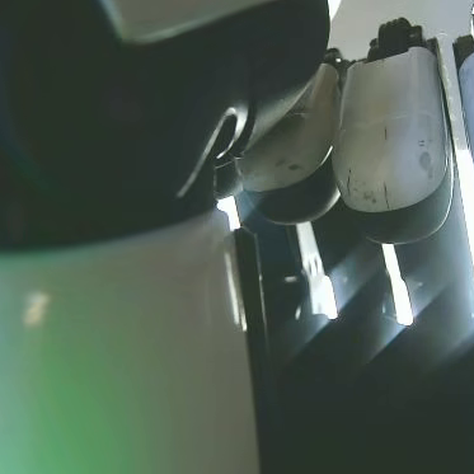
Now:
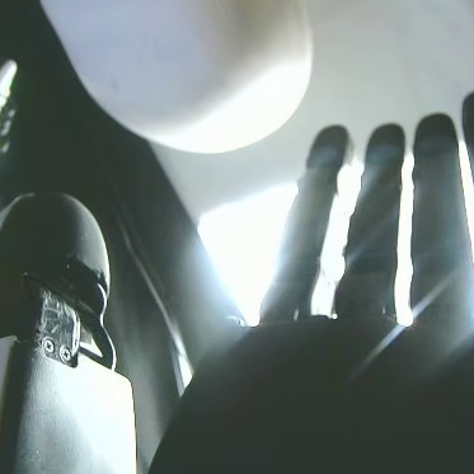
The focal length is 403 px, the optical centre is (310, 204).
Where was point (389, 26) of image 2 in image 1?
[423, 14]
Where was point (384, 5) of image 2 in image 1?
out of view
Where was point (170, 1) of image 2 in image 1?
out of view
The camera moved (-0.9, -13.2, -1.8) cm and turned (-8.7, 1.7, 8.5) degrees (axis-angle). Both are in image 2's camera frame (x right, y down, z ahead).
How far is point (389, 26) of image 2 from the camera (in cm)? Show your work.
In image 1: (423, 14)
Lens distortion: small
With the camera's turn undone = (423, 14) rotated by (8.7, -1.7, -8.5) degrees = (384, -81)
Shift in y = -81 - 26 = -107 px
Pixels from centre = -81 - 204 = -285 px
Depth = (focal length × move down - pixels from centre × move ahead) / shift = (403 × (-13.2) - (-285) × (-1.8)) / (-107) = (-5319.6 - 513) / (-107) = -5832.6 / (-107) = 54.5 cm
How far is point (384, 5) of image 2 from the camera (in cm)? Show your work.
In image 1: out of view, so can't triangulate
Depth ≈ 52.9 cm
